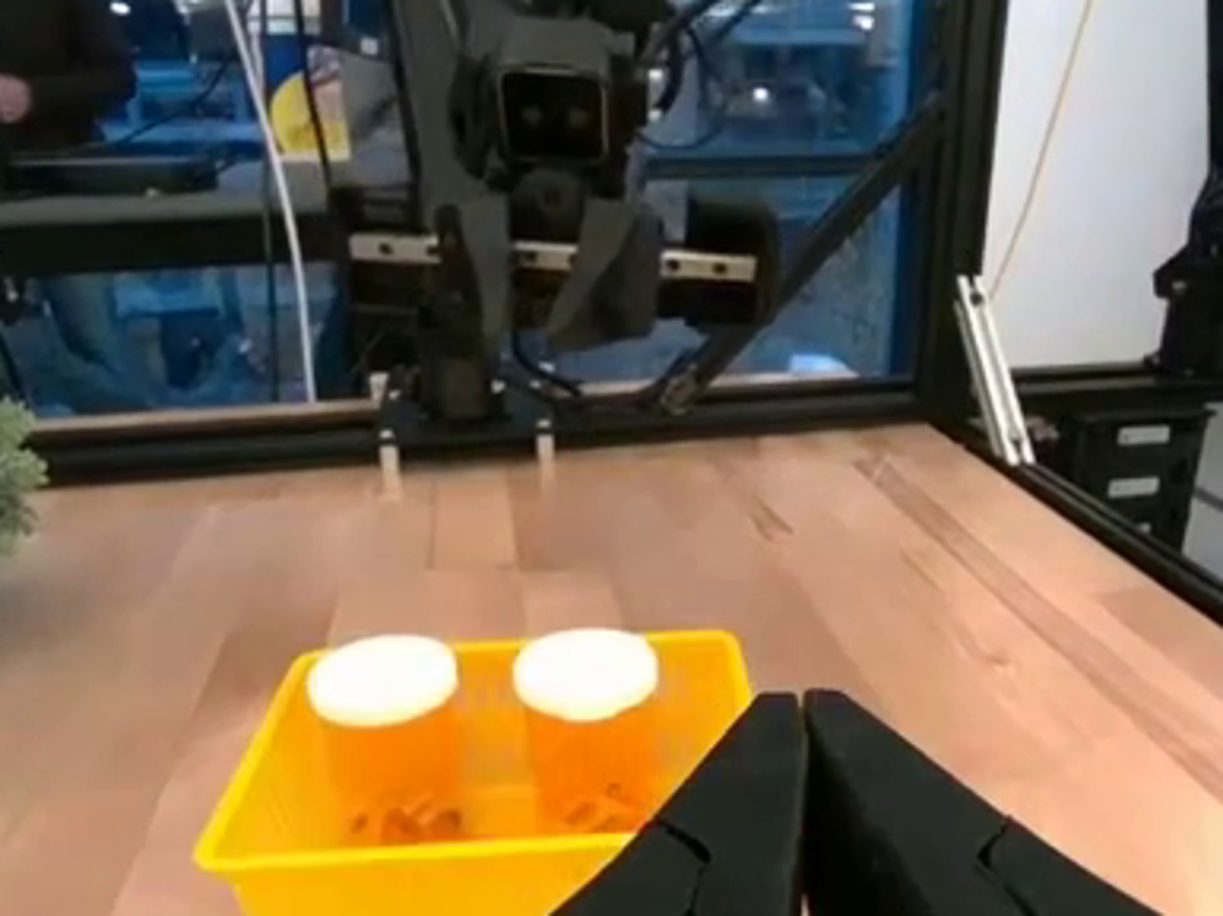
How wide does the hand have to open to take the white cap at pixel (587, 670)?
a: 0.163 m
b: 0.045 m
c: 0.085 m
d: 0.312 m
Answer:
b
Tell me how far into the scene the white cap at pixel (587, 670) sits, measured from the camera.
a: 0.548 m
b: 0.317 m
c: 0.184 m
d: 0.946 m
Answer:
b
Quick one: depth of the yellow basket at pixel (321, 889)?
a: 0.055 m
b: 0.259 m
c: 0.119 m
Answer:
b
